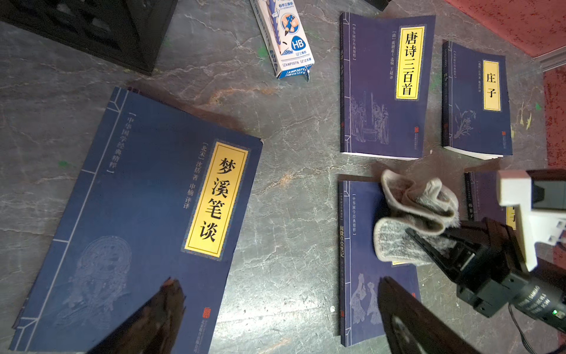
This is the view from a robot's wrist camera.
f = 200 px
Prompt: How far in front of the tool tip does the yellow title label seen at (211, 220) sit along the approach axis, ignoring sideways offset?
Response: 3.0 in

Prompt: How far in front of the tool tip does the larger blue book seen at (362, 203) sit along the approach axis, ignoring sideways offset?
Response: 6.2 in

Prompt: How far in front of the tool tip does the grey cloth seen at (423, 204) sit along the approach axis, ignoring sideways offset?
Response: 5.6 in

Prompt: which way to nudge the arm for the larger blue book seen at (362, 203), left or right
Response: Right

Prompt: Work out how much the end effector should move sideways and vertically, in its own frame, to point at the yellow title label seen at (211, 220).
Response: Left 2.4 in / down 0.9 in

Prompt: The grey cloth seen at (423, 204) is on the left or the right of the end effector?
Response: Right

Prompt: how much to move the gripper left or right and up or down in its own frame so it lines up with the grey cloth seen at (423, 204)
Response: Right 7.0 in / down 2.1 in

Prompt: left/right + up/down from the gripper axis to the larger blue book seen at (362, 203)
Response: Right 4.3 in / down 2.4 in

